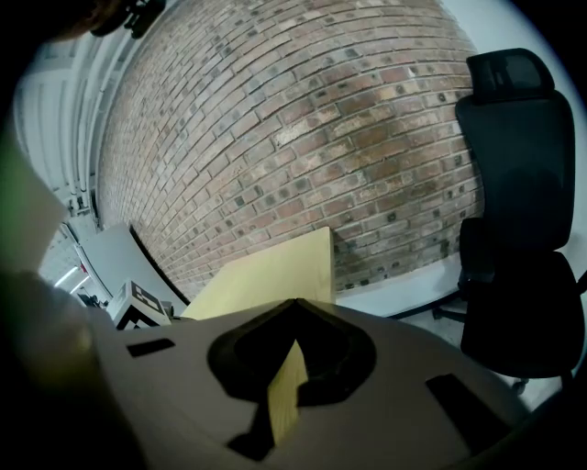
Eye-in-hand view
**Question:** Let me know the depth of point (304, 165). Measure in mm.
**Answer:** 449 mm.

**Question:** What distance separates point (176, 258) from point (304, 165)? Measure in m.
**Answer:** 1.149 m.

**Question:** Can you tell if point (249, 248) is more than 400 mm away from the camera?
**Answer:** Yes.

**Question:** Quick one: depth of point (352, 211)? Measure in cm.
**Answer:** 48.7 cm.

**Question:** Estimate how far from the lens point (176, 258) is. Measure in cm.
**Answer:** 87.9 cm.

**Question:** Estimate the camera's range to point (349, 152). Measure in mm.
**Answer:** 401 mm.

